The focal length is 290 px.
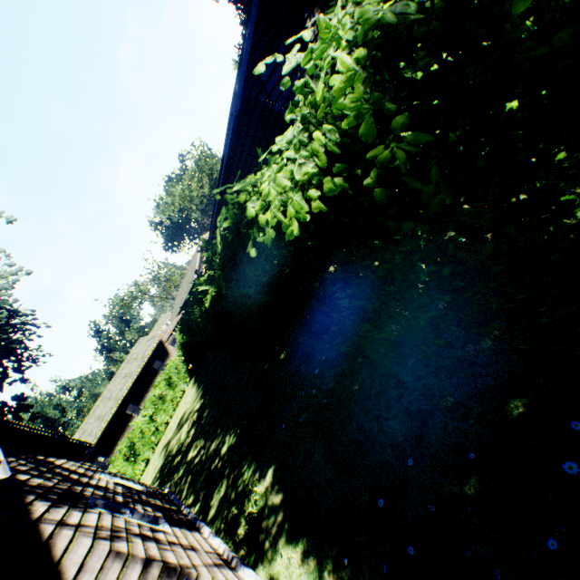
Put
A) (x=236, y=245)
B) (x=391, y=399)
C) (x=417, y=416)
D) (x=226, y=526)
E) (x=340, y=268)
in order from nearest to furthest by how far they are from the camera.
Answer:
(x=340, y=268) < (x=236, y=245) < (x=417, y=416) < (x=391, y=399) < (x=226, y=526)

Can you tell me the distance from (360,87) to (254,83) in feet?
28.6

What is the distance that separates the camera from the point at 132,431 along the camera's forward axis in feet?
68.6

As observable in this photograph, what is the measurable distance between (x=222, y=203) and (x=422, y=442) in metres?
16.6

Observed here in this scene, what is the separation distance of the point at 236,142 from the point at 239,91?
10.5 feet

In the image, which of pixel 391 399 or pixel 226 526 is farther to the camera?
pixel 226 526

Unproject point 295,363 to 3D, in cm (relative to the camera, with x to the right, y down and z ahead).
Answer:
(15, 185, 727)

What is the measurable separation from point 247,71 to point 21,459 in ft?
37.7

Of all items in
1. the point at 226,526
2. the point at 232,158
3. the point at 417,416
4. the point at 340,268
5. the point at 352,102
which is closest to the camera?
the point at 352,102

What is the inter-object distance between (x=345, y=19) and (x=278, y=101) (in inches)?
331

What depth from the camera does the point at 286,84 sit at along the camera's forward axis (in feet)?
4.92

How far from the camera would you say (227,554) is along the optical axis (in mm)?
5113

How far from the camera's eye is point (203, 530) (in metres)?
6.48

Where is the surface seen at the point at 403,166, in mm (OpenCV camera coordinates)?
(457, -497, 1165)

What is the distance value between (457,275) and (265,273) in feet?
8.64

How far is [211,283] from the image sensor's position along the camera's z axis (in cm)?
535

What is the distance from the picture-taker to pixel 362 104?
1117 millimetres

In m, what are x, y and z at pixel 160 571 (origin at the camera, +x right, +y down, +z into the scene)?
(-1.64, 3.56, 3.67)

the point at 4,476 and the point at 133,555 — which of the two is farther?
the point at 133,555

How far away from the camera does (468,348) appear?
3285 mm

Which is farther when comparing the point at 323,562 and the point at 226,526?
the point at 226,526

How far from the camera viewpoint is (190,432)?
14.0m

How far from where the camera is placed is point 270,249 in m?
3.26
